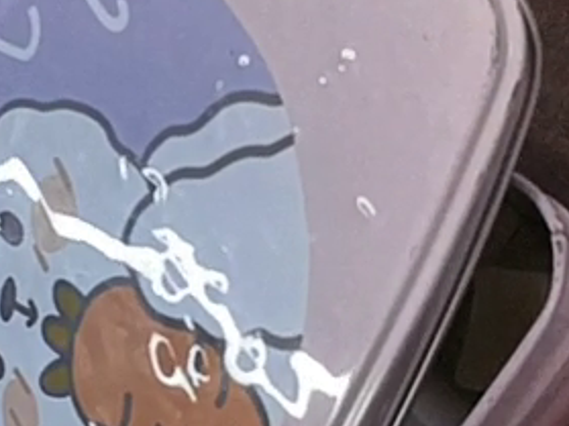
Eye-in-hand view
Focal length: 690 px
Input: When you look at this picture and think about how far things are from the camera, which would you say is nearer, pixel (158,188) or pixel (457,237)?
Output: Pixel (457,237)
Input: Distance between pixel (158,188) and pixel (251,394) please
(Unit: centimetres) No need to be exact.
Output: 4 cm
Input: Could you estimate how far pixel (251,394) is from the camera? (Unit: centimetres) No need to be exact.
Output: 11 cm
Input: Which has the larger depth value, pixel (319,396) or pixel (567,60)?
Output: Pixel (567,60)
Input: Depth of pixel (255,88) from the viewer? (Unit: centimetres) No need to be exact.
Output: 11 cm
